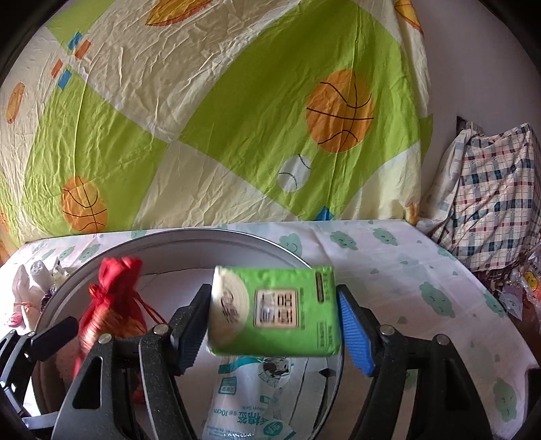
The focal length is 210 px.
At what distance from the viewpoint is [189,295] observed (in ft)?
0.726

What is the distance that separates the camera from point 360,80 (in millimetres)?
281

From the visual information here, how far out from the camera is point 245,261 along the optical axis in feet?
0.770

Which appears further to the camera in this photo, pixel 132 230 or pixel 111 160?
pixel 132 230

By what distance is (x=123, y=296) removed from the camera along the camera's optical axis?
12.2 cm

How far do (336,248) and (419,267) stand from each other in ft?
0.477

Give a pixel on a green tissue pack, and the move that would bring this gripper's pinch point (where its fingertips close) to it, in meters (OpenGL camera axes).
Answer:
(280, 311), offset (0.003, -0.002, 0.031)

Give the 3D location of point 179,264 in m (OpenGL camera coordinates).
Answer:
(-0.119, -0.039, -0.244)

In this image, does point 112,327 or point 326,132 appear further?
point 326,132

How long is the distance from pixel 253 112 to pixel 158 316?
0.329 meters

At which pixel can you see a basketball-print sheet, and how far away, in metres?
[236, 101], 0.288 metres

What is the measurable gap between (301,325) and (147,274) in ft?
0.750

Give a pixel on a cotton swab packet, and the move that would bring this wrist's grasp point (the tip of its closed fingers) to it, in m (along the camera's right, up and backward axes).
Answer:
[250, 399], offset (-0.014, -0.062, 0.035)

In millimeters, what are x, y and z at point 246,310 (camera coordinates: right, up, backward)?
(-13, -38, -98)

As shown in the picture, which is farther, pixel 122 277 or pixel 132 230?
pixel 132 230

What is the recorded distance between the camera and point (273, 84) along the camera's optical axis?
0.284 meters

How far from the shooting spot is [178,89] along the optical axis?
0.249m

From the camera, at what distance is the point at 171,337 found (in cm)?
6.9

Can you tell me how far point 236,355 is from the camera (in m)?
0.089

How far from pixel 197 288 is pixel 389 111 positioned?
0.443 m

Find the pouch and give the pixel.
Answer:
[111,304]

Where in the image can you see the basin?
[270, 240]
